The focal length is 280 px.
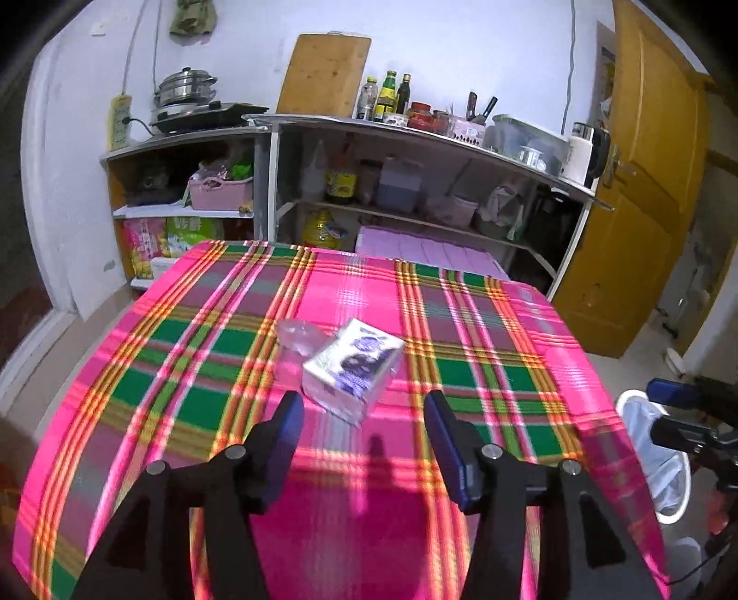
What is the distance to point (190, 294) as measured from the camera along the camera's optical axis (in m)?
0.290

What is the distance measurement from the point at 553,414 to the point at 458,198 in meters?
0.984

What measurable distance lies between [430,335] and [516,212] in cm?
100.2

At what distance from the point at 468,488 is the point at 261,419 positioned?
164 mm

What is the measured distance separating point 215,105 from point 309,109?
1.350ft

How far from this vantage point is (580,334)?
1.117 m

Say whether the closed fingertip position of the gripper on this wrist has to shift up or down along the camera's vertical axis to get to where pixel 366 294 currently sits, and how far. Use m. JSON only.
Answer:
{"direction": "up", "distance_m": 0.069}

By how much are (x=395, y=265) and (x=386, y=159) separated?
749 mm

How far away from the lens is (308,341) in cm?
21.4

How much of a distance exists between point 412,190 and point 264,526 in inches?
42.91

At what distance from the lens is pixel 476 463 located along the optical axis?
0.073 metres

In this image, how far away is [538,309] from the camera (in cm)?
38.7

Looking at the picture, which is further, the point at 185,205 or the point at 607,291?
the point at 607,291

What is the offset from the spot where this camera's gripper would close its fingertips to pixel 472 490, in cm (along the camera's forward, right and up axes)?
(-6.5, 3.0, -1.2)

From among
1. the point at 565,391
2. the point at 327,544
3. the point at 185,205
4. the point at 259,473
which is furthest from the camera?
the point at 185,205

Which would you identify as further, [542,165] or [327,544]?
[542,165]

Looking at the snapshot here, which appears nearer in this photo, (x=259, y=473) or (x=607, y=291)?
(x=259, y=473)

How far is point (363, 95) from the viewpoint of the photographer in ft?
2.829

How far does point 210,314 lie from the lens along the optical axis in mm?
269

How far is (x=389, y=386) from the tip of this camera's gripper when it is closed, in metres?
0.108

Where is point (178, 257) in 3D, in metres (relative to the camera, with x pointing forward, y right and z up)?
(0.927, -0.744, 0.259)

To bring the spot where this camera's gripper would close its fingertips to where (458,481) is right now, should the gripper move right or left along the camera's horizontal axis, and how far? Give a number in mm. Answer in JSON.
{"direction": "right", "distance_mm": 27}

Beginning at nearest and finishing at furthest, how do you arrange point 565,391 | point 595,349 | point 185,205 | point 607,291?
point 565,391, point 185,205, point 607,291, point 595,349

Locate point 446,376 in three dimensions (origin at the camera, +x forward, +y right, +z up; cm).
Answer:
(25.3, 7.5, -5.0)

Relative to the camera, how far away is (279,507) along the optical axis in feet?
0.466

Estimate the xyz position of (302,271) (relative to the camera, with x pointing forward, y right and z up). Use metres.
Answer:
(0.362, -0.084, 0.067)

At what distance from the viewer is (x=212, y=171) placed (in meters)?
0.709
